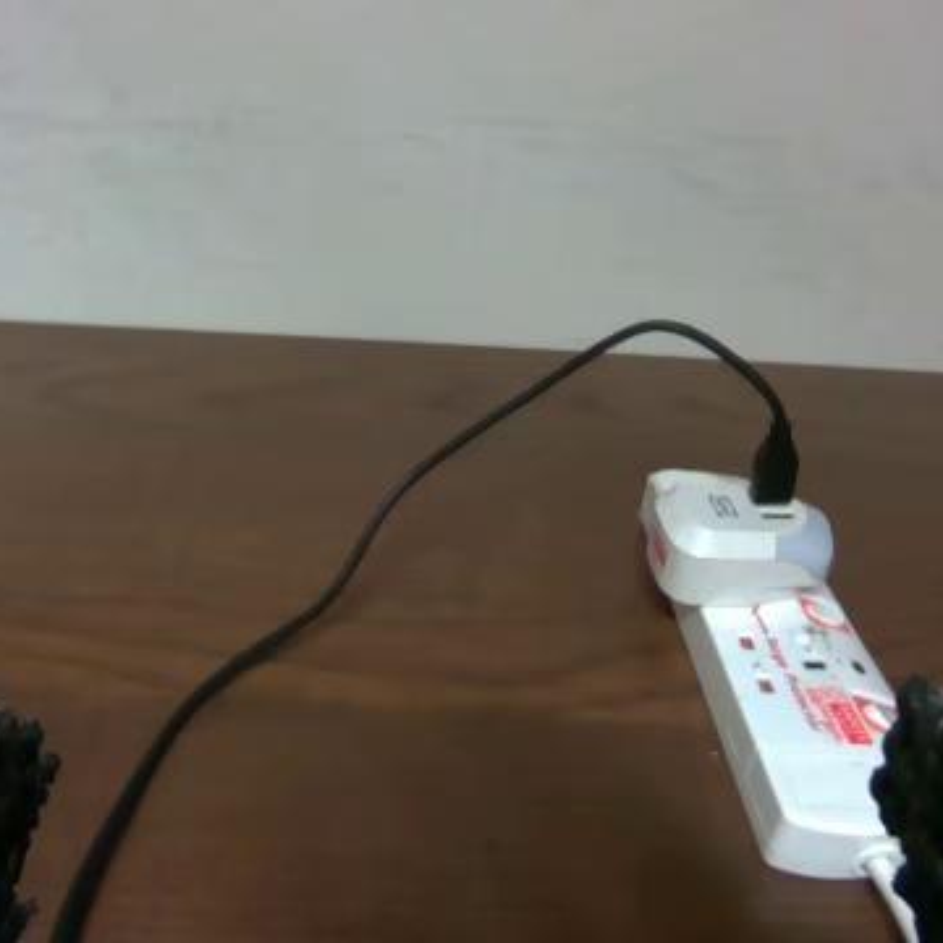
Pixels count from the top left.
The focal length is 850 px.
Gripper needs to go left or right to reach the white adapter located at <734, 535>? right
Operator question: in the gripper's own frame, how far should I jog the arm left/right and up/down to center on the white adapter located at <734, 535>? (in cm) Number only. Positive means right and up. 11.4, -9.0
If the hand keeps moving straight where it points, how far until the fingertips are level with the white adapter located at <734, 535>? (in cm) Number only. 21.8
